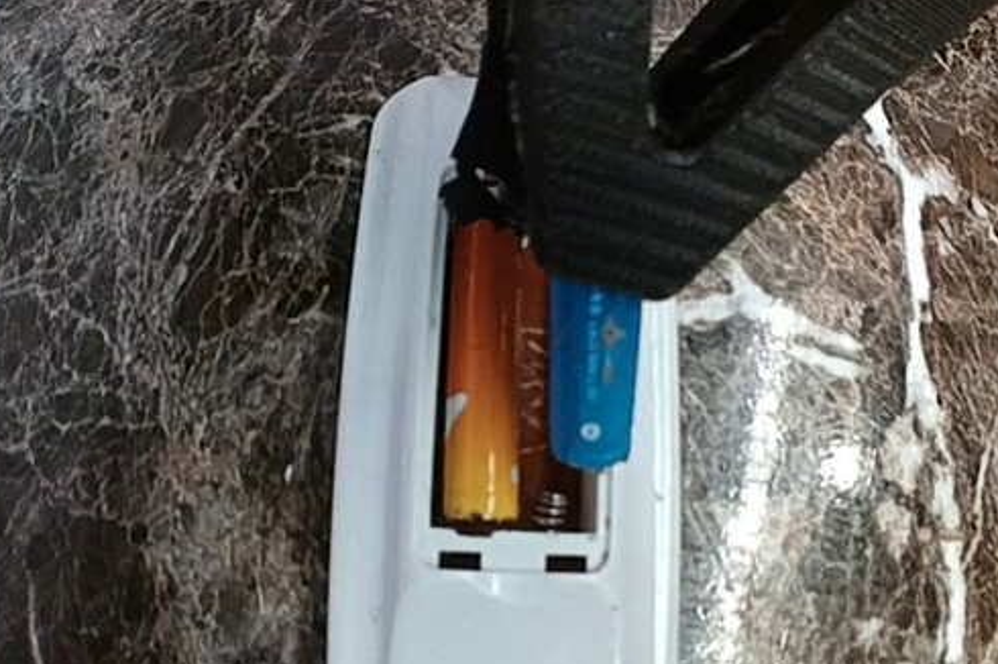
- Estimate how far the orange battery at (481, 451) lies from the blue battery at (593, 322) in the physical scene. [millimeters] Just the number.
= 24
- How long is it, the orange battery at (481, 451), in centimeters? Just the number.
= 4.1
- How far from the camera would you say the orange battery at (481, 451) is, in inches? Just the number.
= 3.5
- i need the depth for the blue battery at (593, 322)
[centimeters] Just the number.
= 7.6
